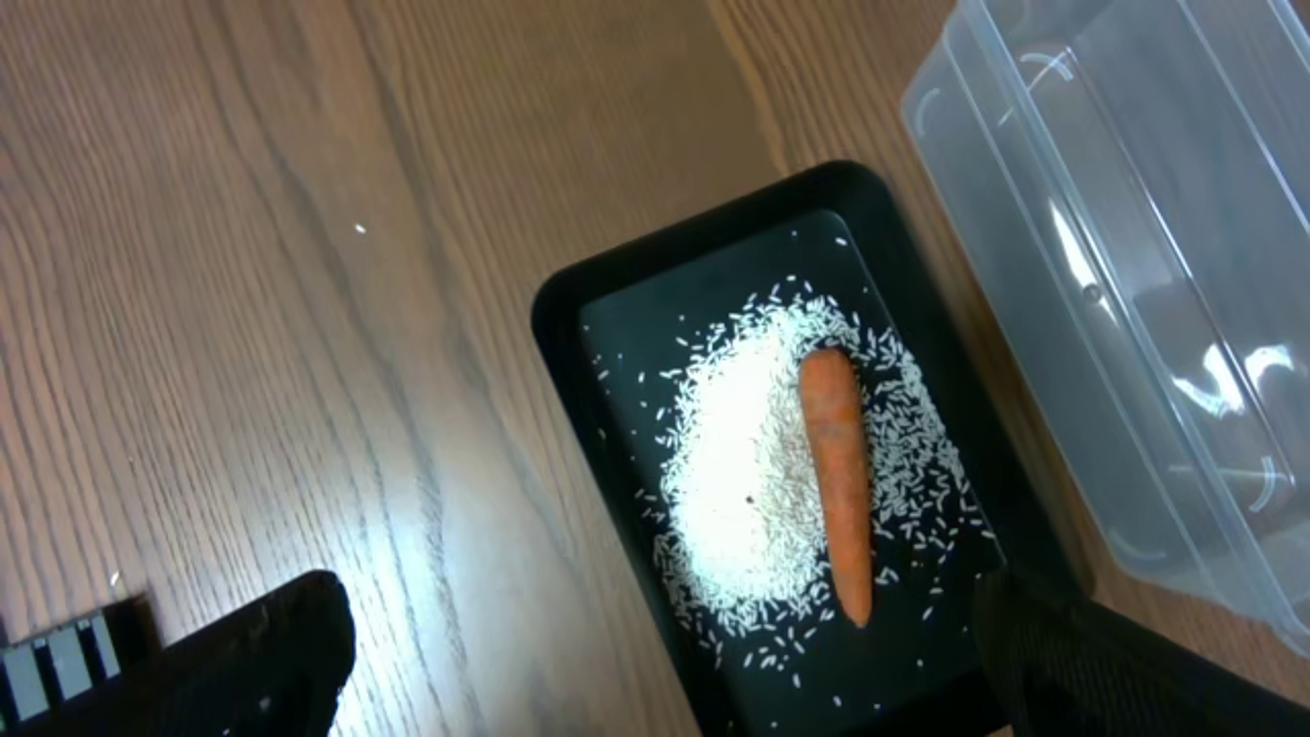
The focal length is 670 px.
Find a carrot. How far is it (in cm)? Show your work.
Position in the image: (830, 389)
Edges: (824, 351), (863, 624)
Size in the image = √((863 − 824)² + (624 − 351)²) = 276 px
Actual size ≈ 13.8 cm
Depth = focal length × actual size / size in the image = 670 × 13.8 / 276 = 33.5 cm
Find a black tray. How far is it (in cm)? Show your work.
Position in the image: (662, 285)
Edges: (632, 561), (992, 410)
Size in the image = √((992 − 632)² + (561 − 410)²) = 390 px
Actual size ≈ 20.1 cm
Depth = focal length × actual size / size in the image = 670 × 20.1 / 390 = 34.5 cm
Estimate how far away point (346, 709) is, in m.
0.32
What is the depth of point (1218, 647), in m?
0.34
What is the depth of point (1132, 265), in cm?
36.9
